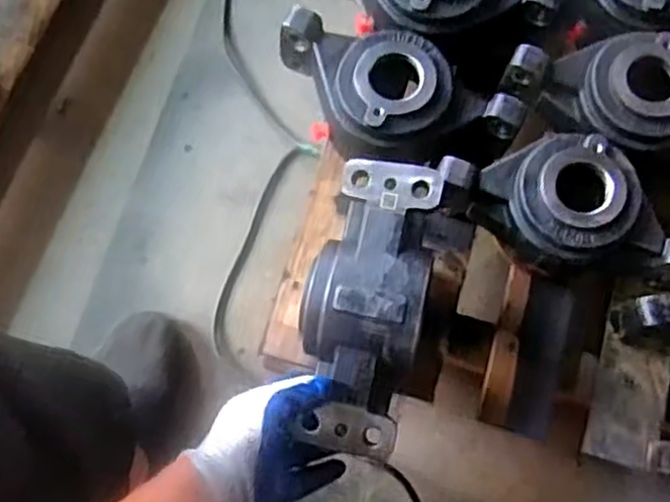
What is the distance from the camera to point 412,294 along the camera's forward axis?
559 millimetres

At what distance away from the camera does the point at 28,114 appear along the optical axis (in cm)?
82.3

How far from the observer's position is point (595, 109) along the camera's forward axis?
2.082 feet

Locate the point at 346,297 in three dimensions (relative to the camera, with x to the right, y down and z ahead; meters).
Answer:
(0.009, 0.036, 0.565)

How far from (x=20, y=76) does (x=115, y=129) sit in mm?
124

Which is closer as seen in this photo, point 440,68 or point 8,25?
point 440,68

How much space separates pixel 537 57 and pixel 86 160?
50.7 centimetres

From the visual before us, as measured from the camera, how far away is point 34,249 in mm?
813

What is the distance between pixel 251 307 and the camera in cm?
77.9

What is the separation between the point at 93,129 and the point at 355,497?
1.649 ft

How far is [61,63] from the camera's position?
0.842m

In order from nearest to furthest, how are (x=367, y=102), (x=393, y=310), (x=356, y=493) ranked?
(x=393, y=310) < (x=367, y=102) < (x=356, y=493)

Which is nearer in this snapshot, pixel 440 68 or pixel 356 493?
pixel 440 68

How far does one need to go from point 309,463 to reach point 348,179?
0.237 meters

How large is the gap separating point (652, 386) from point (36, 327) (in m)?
0.609

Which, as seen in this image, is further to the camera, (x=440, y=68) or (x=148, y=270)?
(x=148, y=270)

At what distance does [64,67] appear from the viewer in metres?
0.843

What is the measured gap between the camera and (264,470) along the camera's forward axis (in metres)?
0.505

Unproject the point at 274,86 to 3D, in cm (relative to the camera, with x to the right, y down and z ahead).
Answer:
(-7.4, -20.1, 88.5)

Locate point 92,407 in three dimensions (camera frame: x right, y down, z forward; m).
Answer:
(-0.186, 0.120, 0.560)

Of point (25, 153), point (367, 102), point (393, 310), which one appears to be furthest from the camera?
point (25, 153)

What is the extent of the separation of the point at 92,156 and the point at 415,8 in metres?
0.408

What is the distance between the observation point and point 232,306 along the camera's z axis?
2.555 ft
